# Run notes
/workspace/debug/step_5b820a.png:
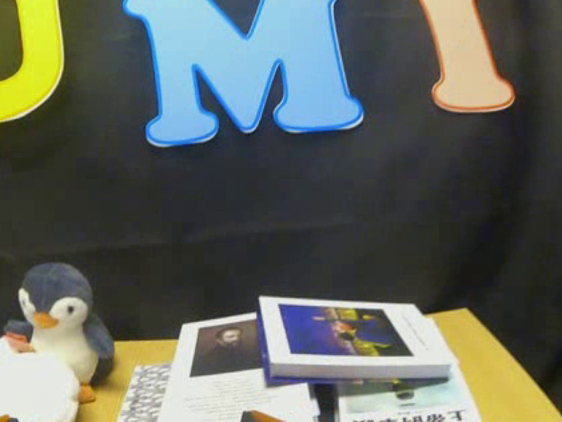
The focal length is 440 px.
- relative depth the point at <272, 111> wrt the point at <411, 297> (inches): -4.1
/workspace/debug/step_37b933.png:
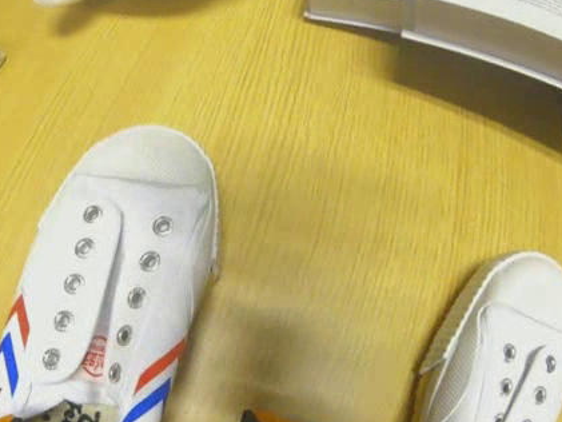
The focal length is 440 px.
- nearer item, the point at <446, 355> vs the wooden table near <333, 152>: point at <446, 355>
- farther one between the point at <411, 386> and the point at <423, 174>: point at <423, 174>
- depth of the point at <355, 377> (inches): 8.7
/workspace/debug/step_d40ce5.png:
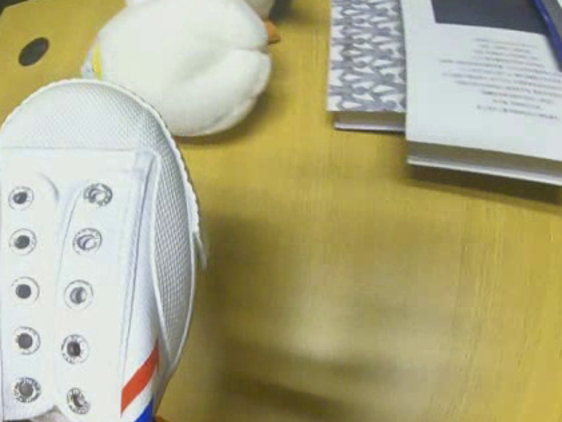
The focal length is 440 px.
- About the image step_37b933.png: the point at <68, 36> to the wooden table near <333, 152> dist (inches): 9.5
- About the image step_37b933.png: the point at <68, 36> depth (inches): 12.3
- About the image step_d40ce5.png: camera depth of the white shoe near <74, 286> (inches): 4.2
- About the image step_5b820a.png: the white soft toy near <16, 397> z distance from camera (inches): 16.5
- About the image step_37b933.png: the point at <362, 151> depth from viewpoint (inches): 11.1
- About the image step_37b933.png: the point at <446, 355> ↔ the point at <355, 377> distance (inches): 2.1
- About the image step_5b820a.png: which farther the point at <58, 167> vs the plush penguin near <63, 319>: point at <58, 167>
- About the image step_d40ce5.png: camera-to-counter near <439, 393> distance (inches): 11.9
